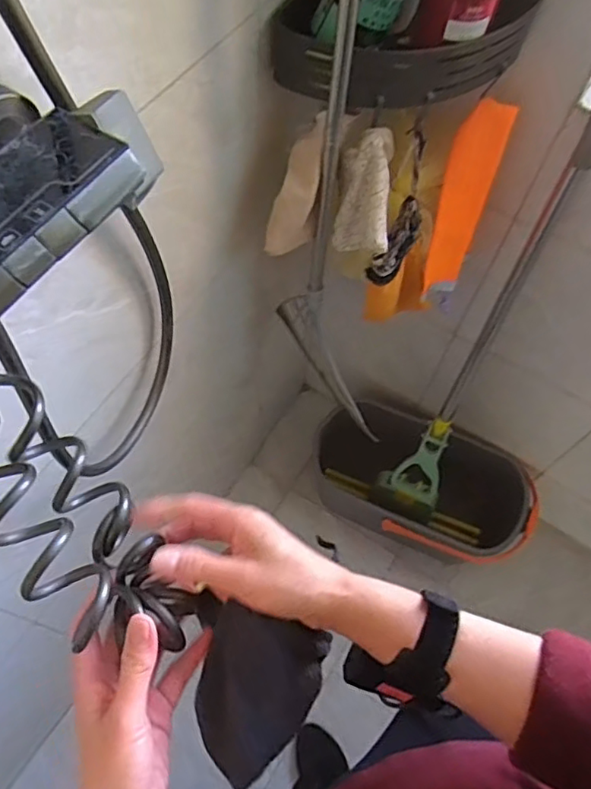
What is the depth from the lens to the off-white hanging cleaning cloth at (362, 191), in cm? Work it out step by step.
Opposite edges: (368, 128), (359, 253)
Physical size parallel to the image plane ~ 15.1 cm
Size in the image = sqrt((368 - 359)**2 + (253 - 128)**2) = 125 px
Focal length ~ 600 px
Distance = focal length * physical size / size in the image = 600 * 15.1 / 125 = 72.5 cm
